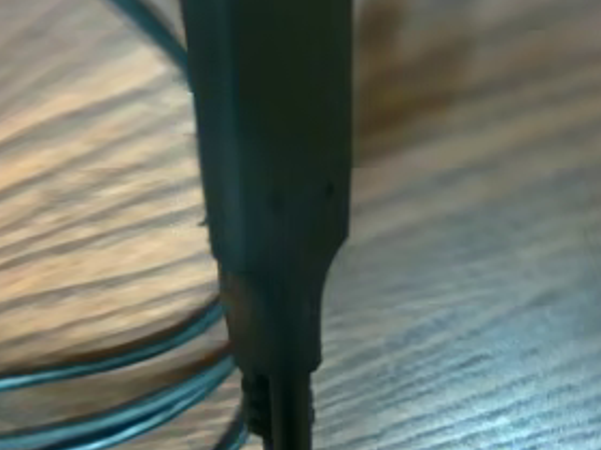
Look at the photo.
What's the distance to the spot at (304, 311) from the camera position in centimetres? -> around 8 cm
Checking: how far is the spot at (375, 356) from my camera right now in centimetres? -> around 15 cm
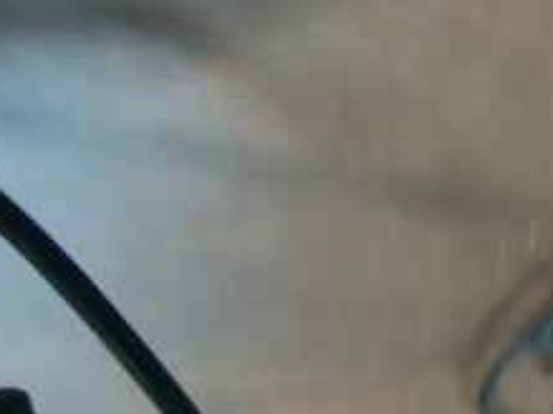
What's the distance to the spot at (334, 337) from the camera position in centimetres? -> around 24 cm
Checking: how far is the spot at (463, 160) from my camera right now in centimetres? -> around 20 cm
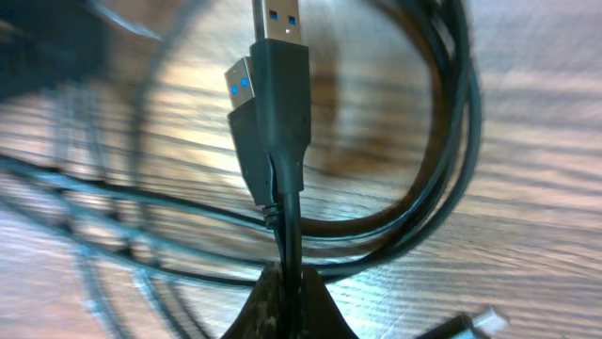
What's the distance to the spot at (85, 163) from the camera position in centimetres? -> around 15 cm
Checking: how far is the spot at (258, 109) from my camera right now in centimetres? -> around 8 cm
